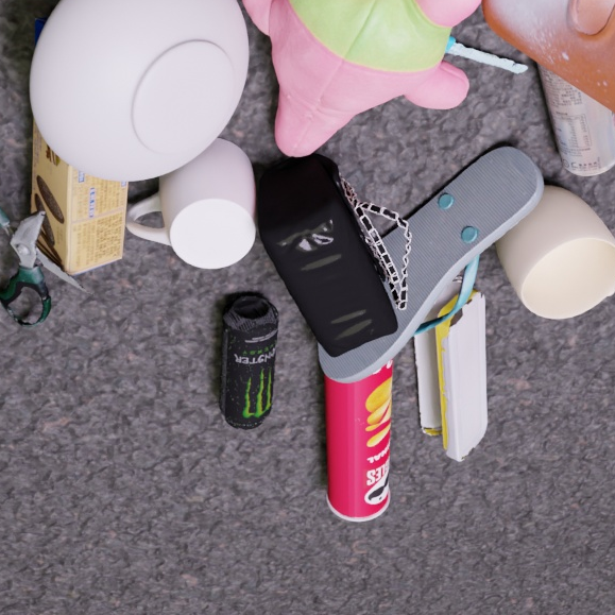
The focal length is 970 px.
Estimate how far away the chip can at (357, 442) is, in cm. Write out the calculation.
Opposite edges: (358, 381), (357, 521)
Actual size across the view ≈ 14.3 cm
Apparent size = √((358 - 357)² + (521 - 381)²) = 140 px
Distance = focal length × actual size / apparent size = 970 × 14.3 / 140 = 99.1 cm
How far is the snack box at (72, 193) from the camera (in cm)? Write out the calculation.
Opposite edges: (33, 122), (118, 260)
Actual size across the view ≈ 12.7 cm
Apparent size = √((118 - 33)² + (260 - 122)²) = 162 px
Distance = focal length × actual size / apparent size = 970 × 12.7 / 162 = 76.0 cm
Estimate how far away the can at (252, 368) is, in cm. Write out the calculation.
Opposite edges: (251, 291), (246, 428)
Actual size across the view ≈ 13.1 cm
Apparent size = √((251 - 246)² + (428 - 291)²) = 137 px
Distance = focal length × actual size / apparent size = 970 × 13.1 / 137 = 92.8 cm
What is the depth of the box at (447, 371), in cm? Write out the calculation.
Opposite edges: (452, 281), (456, 460)
Actual size across the view ≈ 18.2 cm
Apparent size = √((456 - 452)² + (460 - 281)²) = 179 px
Distance = focal length × actual size / apparent size = 970 × 18.2 / 179 = 98.6 cm
